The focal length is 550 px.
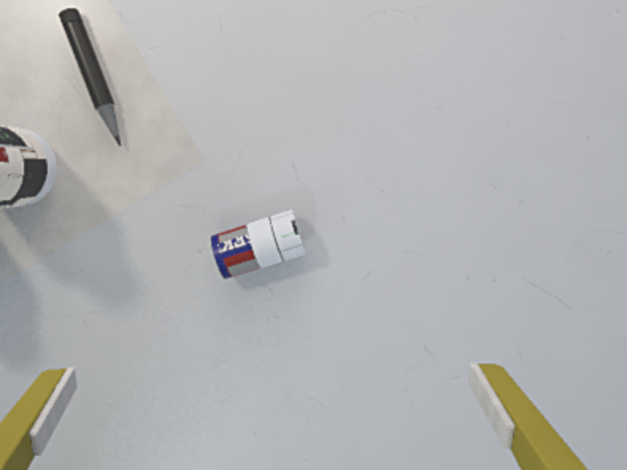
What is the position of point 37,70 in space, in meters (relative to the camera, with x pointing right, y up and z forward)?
(-0.201, 0.120, 0.384)

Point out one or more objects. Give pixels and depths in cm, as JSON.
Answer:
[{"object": "marker", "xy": [89, 69], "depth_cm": 37.2}, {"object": "battery", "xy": [257, 245], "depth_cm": 37.4}]

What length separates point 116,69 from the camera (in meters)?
0.386

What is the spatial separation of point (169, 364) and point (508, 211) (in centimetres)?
27.9

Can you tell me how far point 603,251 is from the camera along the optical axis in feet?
1.376

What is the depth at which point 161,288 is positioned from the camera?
40.7cm

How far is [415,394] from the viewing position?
426mm

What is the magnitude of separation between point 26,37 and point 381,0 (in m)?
0.259

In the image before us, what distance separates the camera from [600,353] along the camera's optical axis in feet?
1.406

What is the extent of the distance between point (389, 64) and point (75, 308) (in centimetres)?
29.6

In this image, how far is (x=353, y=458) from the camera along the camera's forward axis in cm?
43.0

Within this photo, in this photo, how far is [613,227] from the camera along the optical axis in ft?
1.370

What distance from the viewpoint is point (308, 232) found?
40.7 centimetres

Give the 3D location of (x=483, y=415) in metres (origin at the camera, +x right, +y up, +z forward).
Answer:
(0.129, -0.137, 0.430)

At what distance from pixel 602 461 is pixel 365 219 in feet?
0.855
